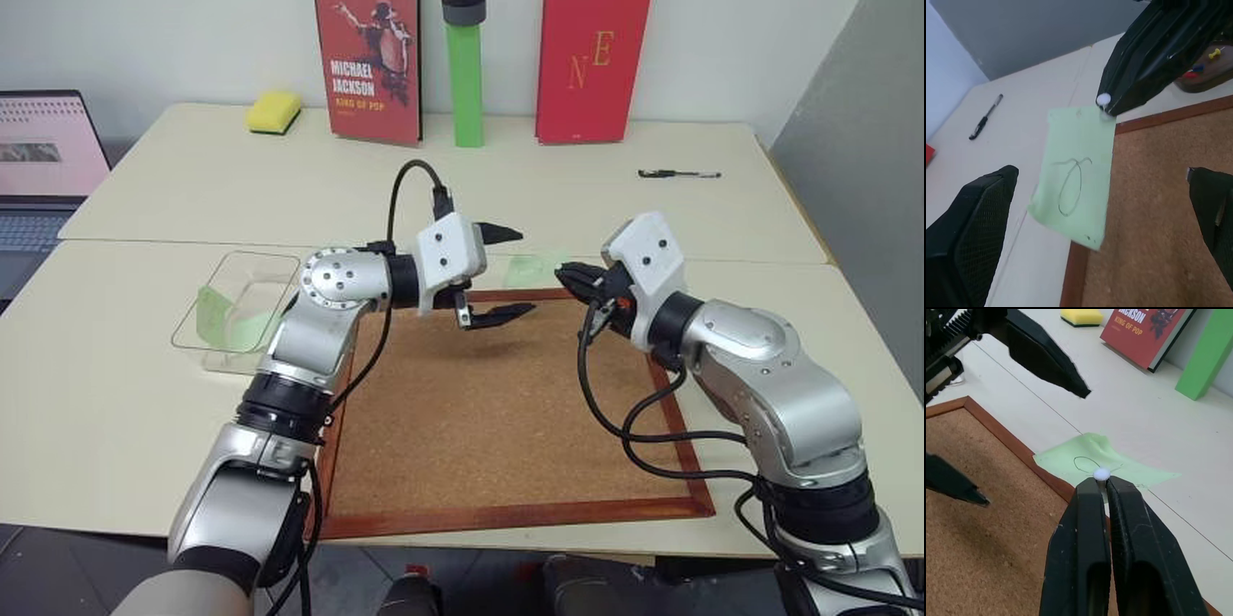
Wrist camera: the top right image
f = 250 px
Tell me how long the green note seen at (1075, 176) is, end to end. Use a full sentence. Taking its longest dimension, the green note seen at (1075, 176) measures about 0.069 metres.
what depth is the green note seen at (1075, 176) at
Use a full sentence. The scene depth at the green note seen at (1075, 176) is 0.137 metres.
